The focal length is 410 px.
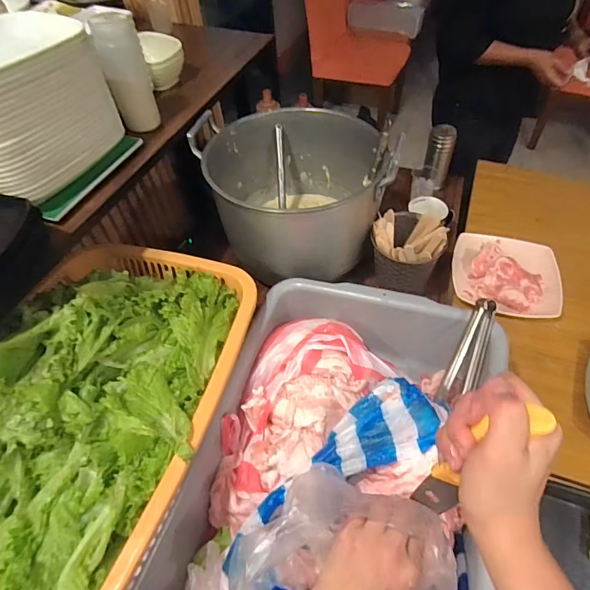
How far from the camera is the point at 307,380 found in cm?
56.8

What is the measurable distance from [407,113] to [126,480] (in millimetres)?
2576

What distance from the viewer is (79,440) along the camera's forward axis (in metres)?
0.471

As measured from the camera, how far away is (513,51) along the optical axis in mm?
961

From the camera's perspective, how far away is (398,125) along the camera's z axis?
2505mm

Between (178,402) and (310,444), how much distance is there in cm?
17.3

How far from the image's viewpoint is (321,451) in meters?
0.503

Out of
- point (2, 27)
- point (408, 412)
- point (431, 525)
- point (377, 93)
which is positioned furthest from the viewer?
point (377, 93)

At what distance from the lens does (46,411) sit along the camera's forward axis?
0.459 meters

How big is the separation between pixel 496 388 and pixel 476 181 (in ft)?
2.941

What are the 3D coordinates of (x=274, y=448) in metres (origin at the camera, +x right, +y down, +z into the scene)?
(-0.025, 0.195, 0.524)

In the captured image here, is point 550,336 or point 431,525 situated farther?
point 550,336

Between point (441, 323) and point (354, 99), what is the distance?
2.277m

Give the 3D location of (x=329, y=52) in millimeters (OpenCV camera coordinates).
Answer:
(194, -1332, 2207)

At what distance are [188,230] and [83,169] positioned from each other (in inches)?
35.99

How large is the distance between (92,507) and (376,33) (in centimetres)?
245.9

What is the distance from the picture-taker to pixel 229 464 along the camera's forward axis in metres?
0.567

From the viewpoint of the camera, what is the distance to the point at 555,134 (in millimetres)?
2243

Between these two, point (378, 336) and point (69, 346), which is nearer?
point (69, 346)

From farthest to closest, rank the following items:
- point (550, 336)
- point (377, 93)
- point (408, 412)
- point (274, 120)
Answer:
point (377, 93) > point (274, 120) > point (550, 336) > point (408, 412)

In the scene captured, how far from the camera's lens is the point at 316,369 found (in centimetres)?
58.5

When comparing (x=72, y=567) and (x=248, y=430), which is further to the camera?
(x=248, y=430)

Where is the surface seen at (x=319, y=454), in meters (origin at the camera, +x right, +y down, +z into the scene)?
(0.031, 0.194, 0.499)
